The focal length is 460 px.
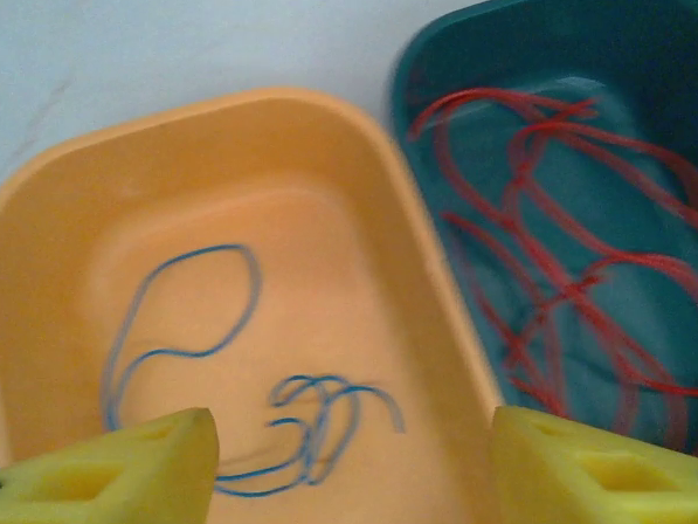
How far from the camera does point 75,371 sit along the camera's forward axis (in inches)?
7.60

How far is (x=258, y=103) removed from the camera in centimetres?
18.3

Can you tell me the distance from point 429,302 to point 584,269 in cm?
11.0

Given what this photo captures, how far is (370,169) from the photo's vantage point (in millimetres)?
195

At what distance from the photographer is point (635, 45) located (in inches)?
9.18

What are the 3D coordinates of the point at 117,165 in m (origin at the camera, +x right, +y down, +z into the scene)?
(-0.095, -0.040, 0.187)

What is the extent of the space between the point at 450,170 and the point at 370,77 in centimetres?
7.2

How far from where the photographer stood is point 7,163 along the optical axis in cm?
23.5

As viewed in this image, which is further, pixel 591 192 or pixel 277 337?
pixel 591 192

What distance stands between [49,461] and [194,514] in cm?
2.7

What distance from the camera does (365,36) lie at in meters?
0.269

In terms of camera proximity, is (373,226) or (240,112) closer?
(240,112)

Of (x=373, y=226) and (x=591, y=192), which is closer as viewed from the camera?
(x=373, y=226)

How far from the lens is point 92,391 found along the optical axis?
19.9 cm

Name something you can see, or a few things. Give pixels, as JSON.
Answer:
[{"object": "thin blue cable", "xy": [318, 425]}]

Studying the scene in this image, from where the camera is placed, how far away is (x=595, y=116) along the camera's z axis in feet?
0.850

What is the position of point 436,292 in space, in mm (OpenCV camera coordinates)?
(33, 12, 173)

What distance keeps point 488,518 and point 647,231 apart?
0.562ft
